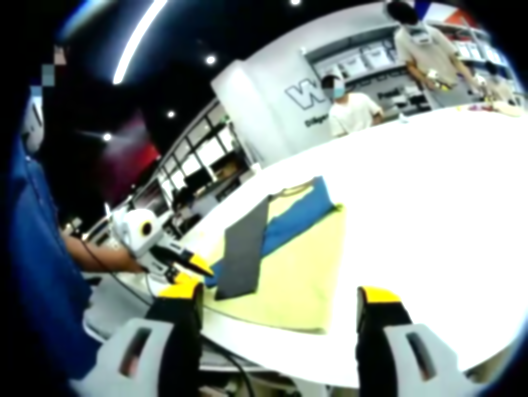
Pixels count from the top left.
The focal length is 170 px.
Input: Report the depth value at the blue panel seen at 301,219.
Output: Around 35.4 centimeters.
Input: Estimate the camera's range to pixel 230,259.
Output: 36.4 centimeters, roughly.
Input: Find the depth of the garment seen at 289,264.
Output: Approximately 25.9 centimeters.
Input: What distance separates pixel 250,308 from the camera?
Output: Depth: 21.3 centimeters.
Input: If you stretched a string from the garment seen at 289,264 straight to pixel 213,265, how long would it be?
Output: Roughly 20.2 centimeters.
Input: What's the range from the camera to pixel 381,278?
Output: I'd say 15.3 centimeters.
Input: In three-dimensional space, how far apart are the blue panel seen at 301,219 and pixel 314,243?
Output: I'd say 8.6 centimeters.
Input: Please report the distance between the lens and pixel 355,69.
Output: I'd say 143.2 centimeters.
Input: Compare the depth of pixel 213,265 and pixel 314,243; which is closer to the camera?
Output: Pixel 314,243 is the nearer one.
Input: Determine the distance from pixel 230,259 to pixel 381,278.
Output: Around 30.3 centimeters, point to point.
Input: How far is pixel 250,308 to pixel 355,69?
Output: Straight line: 238.4 centimeters.
